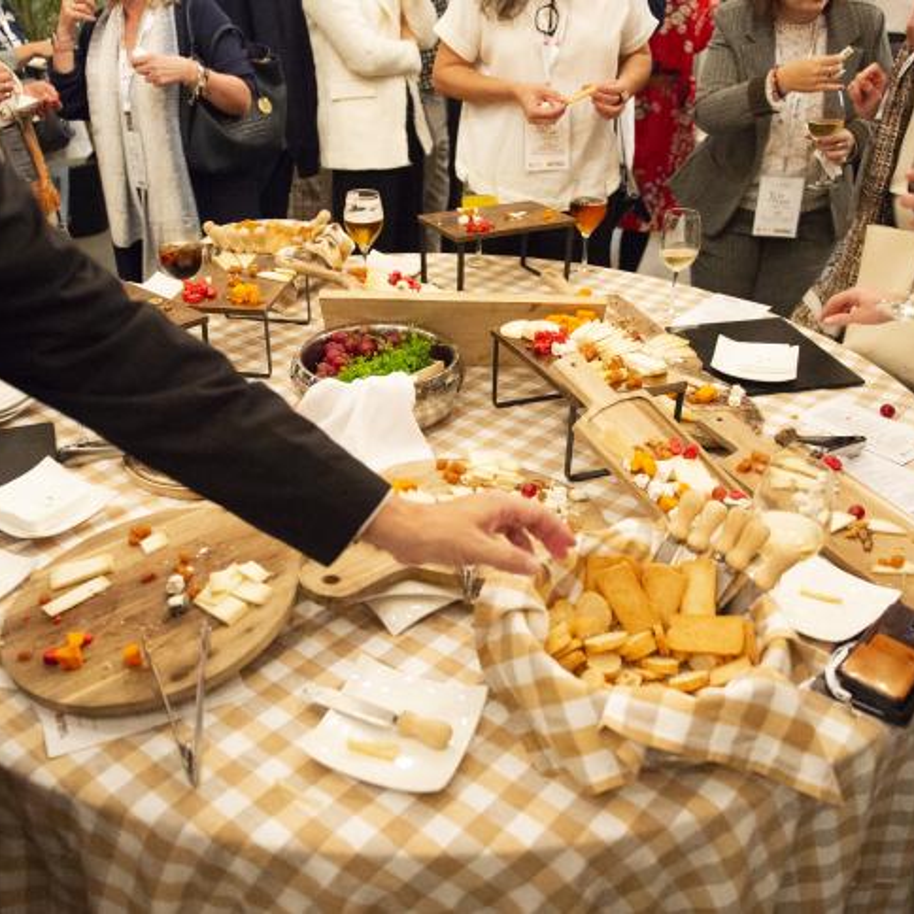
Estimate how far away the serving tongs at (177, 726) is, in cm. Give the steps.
Endpoints: (202, 621), (193, 787)
Physical size ≈ 20.0 cm
Apparent size = sqrt((202 - 193)^2 + (787 - 621)^2) = 166 px
Focal length ≈ 970 px
Depth = focal length * physical size / apparent size = 970 * 20.0 / 166 = 116.9 cm
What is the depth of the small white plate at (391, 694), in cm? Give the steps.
Endpoints: (300, 693), (475, 734)
Physical size ≈ 21.5 cm
Apparent size = sqrt((475 - 300)^2 + (734 - 693)^2) = 180 px
Depth = focal length * physical size / apparent size = 970 * 21.5 / 180 = 115.9 cm
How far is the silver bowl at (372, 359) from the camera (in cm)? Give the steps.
Endpoints: (297, 351), (459, 393)
Physical size ≈ 33.3 cm
Apparent size = sqrt((459 - 297)^2 + (393 - 351)^2) = 167 px
Depth = focal length * physical size / apparent size = 970 * 33.3 / 167 = 193.4 cm
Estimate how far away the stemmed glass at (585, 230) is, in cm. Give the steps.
Endpoints: (575, 204), (588, 264)
Physical size ≈ 15.4 cm
Apparent size = sqrt((588 - 575)^2 + (264 - 204)^2) = 61 px
Depth = focal length * physical size / apparent size = 970 * 15.4 / 61 = 244.9 cm
